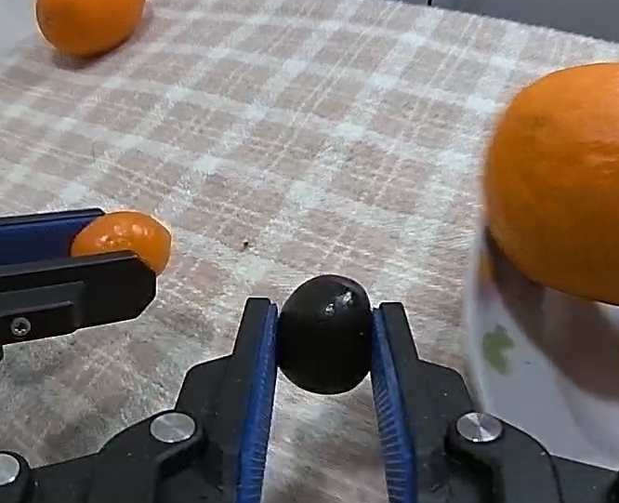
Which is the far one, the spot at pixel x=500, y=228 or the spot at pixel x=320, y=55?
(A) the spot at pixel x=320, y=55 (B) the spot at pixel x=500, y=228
A
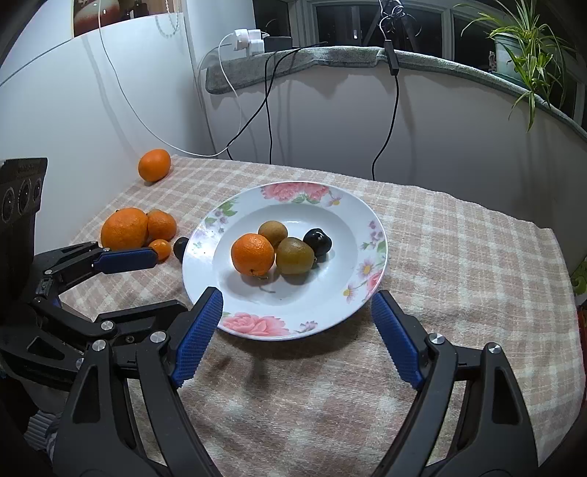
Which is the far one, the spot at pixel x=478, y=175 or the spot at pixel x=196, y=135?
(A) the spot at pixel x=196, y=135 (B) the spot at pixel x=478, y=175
A
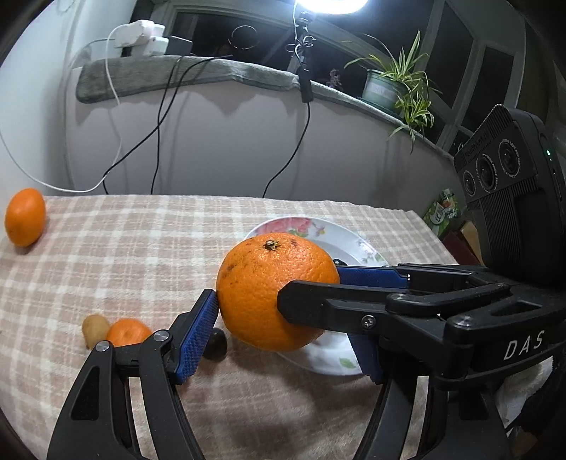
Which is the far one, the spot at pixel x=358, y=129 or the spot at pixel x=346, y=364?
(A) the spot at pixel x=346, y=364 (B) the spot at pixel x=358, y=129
B
